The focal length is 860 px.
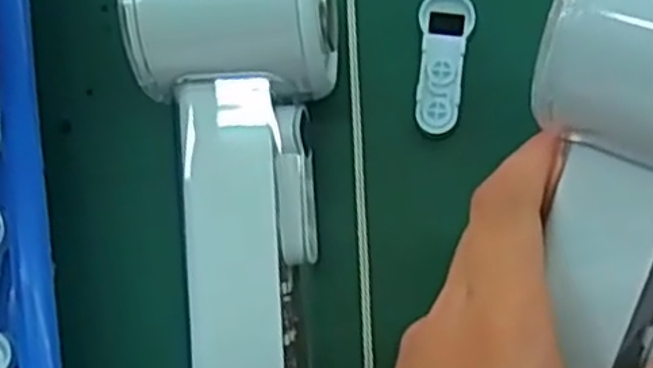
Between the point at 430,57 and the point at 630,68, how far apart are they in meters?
0.11

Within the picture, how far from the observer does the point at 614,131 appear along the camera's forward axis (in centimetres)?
20.6

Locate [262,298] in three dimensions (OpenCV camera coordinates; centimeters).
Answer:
(-1.9, 3.5, 26.6)

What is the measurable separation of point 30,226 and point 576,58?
6.95 inches

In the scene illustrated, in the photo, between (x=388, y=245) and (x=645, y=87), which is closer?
(x=645, y=87)

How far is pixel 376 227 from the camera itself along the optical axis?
298 millimetres

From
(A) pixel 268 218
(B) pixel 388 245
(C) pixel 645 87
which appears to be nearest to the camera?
(C) pixel 645 87

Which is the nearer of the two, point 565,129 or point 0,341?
point 565,129

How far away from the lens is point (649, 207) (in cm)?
20.7

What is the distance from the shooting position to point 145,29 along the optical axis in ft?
0.87

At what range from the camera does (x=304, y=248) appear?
27.2cm

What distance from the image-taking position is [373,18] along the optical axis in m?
0.31

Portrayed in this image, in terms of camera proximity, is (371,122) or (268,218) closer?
(268,218)

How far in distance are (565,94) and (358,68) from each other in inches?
4.40

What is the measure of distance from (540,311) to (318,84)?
0.10 meters

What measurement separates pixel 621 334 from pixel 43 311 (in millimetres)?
174

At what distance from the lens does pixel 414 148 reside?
0.30 metres

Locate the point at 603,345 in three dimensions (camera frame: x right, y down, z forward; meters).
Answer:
(0.073, 0.043, 0.220)

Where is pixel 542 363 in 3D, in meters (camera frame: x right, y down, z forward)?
(0.053, 0.044, 0.206)

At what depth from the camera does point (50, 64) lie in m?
0.32

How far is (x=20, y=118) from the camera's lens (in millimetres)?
287

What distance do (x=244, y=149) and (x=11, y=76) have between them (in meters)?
0.08

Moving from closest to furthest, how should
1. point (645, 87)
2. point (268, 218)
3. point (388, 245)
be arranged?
1. point (645, 87)
2. point (268, 218)
3. point (388, 245)
